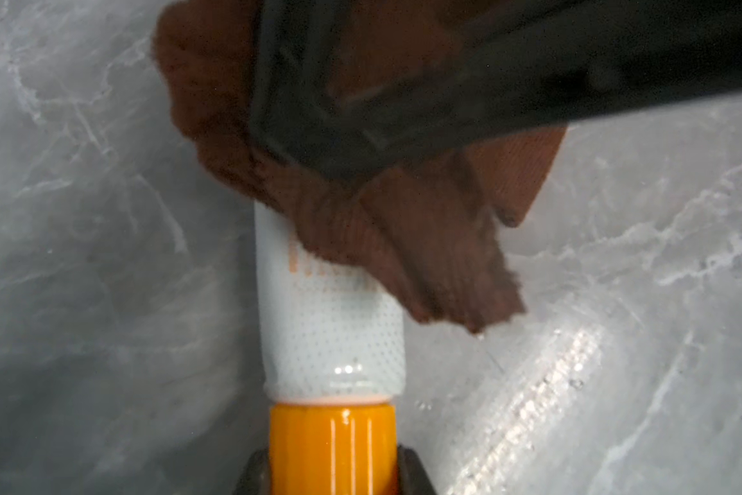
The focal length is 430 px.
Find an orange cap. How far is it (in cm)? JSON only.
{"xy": [333, 445], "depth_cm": 8.7}
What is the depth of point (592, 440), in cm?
11.6
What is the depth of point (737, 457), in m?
0.117
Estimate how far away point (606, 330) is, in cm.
12.3
